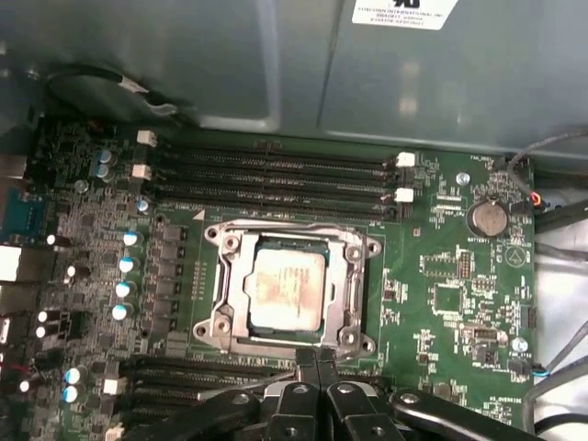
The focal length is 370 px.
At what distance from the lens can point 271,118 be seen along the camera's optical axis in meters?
0.21

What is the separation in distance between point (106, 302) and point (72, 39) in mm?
136

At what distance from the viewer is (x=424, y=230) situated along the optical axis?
0.21 metres

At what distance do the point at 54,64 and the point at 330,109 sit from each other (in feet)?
0.43

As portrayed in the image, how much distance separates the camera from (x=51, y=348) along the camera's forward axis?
7.94 inches

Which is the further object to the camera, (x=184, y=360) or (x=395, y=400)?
(x=184, y=360)

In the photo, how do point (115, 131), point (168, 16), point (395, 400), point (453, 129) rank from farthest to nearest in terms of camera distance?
point (115, 131) → point (453, 129) → point (168, 16) → point (395, 400)

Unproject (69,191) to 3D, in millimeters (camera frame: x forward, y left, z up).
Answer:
(216, 133, 20)

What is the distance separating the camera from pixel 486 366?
20.5 cm

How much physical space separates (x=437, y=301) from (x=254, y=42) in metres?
0.17

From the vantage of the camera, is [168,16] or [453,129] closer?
[168,16]

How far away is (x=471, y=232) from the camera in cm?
21.5

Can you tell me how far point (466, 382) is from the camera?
20.3 cm

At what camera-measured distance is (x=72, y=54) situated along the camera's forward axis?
0.16 meters

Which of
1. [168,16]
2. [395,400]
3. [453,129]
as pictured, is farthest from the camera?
[453,129]

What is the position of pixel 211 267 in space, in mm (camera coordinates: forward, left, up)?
(211, 46, -25)

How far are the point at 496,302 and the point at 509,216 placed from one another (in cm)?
5.2

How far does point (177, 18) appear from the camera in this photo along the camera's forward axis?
0.13 metres

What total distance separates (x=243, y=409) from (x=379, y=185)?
0.496ft

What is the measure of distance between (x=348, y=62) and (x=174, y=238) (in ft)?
0.43

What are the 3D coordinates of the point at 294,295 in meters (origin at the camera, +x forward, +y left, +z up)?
(0.201, -0.001, -0.039)

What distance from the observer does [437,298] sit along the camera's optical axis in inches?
8.25

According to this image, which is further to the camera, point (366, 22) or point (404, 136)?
point (404, 136)
